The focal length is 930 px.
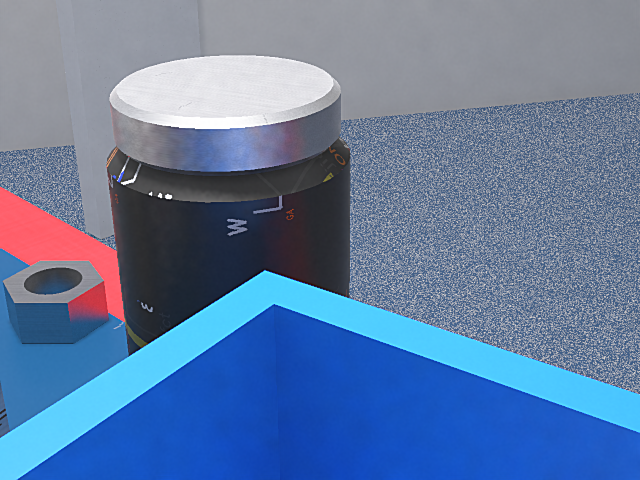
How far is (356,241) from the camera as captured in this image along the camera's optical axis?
2541 mm

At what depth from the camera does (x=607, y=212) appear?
2698 mm

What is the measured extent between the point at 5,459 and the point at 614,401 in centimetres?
10.9

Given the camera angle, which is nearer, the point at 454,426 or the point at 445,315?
the point at 454,426

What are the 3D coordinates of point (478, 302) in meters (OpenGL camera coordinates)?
(0.380, -0.150, -2.237)

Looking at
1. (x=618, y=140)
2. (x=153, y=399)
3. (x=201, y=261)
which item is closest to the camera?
(x=153, y=399)

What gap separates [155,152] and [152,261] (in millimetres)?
30

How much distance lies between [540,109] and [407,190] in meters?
0.96

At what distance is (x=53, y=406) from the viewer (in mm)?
173

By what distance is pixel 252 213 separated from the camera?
0.23 m

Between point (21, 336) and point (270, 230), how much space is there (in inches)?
5.47

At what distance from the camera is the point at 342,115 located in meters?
3.45

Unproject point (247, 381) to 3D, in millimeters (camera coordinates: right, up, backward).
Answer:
(-16, -31, -205)

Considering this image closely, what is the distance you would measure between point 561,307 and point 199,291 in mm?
2069

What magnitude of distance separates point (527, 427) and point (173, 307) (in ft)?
0.34

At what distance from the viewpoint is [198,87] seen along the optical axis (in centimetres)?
24.6

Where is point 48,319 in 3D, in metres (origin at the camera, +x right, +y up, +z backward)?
(-0.095, -0.028, -0.327)

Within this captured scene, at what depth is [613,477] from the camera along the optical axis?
17.1 centimetres

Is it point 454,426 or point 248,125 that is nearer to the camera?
point 454,426

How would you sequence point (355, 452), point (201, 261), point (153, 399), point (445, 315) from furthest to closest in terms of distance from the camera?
point (445, 315), point (201, 261), point (355, 452), point (153, 399)

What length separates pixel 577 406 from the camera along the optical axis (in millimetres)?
171

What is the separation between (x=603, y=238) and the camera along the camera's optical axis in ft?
8.35
